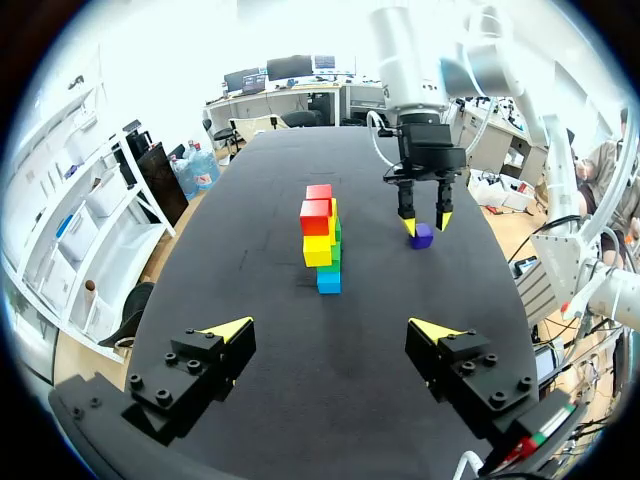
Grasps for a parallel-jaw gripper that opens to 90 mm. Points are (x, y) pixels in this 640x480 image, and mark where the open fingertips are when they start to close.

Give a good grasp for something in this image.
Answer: [[394, 237], [434, 238]]

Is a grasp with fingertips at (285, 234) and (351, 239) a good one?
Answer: Yes

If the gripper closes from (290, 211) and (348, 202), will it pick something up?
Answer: Yes

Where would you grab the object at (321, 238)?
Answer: [[295, 228], [342, 224]]

